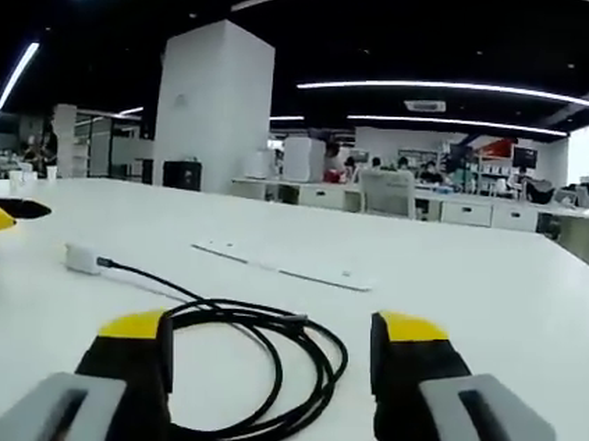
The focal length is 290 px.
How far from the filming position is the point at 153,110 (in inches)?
138.25

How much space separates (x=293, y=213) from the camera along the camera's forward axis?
930 mm

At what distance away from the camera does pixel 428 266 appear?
1.511ft

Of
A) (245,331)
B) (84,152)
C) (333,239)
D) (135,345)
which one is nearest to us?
(135,345)

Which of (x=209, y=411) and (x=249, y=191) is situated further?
(x=249, y=191)

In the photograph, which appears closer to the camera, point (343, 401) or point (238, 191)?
point (343, 401)

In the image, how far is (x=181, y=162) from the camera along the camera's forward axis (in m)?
2.901

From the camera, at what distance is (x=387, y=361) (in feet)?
0.261

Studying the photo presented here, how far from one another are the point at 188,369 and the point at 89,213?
0.646 metres

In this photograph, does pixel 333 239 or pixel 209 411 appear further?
pixel 333 239

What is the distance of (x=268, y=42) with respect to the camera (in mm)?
3548

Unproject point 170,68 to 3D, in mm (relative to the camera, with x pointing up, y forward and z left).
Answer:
(1909, 3134, 1560)

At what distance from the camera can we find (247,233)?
0.628 metres

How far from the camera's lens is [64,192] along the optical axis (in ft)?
3.072

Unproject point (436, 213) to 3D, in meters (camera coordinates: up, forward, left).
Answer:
(0.032, 2.111, -1.108)

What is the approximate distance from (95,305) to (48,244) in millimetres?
252

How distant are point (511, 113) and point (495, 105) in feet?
1.465

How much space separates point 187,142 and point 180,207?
2.561 metres

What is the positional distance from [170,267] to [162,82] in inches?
146.06

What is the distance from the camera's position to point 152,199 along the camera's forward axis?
0.985 m

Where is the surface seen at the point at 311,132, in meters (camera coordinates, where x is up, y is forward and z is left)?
(1.592, 5.206, -0.320)

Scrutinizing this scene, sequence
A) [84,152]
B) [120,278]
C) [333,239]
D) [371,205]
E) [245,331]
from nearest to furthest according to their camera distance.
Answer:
[245,331], [120,278], [333,239], [371,205], [84,152]

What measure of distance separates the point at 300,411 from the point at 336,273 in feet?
0.905
